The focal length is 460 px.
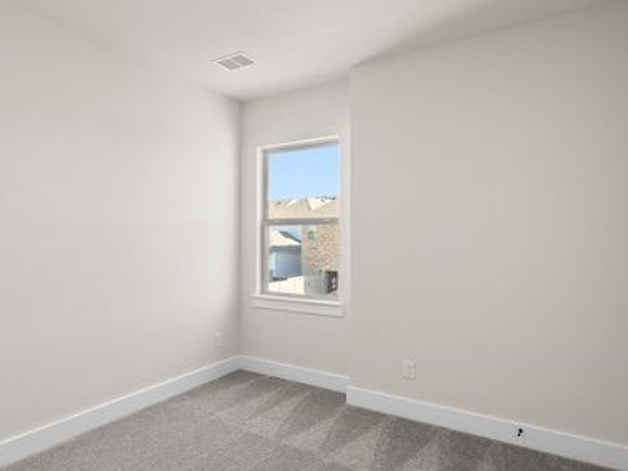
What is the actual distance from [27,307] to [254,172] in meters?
2.52

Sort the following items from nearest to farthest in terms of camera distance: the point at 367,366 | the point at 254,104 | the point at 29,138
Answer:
the point at 29,138
the point at 367,366
the point at 254,104

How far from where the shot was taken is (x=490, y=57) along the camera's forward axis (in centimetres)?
329

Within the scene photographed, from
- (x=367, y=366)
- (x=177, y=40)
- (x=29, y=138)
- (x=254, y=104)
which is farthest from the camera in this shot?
(x=254, y=104)

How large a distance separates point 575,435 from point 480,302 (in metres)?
0.92

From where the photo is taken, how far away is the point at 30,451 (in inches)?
101

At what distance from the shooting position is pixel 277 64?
3.64 metres

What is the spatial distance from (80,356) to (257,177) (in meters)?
2.39

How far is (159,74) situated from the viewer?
3.59 metres

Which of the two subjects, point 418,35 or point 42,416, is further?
point 418,35

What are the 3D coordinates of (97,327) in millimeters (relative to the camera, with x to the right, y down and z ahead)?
(-1548, 653, 3037)

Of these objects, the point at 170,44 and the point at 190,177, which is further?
the point at 190,177

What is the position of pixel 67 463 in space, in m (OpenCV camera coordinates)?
(-1.46, 1.35, 2.49)

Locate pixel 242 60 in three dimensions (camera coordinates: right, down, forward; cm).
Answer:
(-58, -136, 352)

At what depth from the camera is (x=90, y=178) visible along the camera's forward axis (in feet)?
9.81

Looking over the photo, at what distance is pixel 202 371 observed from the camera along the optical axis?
4.00m

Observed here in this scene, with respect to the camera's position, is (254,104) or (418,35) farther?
(254,104)

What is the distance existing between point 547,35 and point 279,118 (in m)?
2.20

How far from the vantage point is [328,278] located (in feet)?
14.3

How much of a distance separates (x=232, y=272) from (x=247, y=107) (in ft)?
5.49

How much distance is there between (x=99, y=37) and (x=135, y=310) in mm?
1993

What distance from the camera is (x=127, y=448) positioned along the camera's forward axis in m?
2.72

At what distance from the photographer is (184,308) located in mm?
3846
